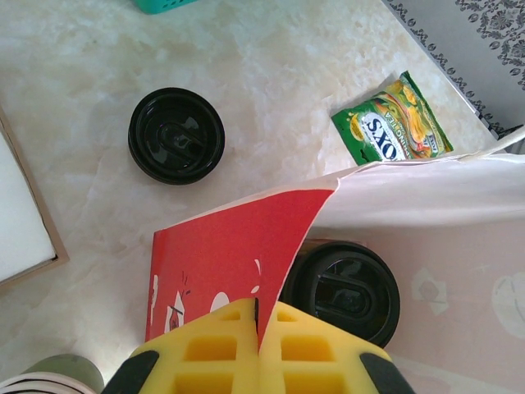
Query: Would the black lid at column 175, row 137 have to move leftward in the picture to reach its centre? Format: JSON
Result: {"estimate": "no"}
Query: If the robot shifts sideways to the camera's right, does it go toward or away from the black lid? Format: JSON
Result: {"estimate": "away from"}
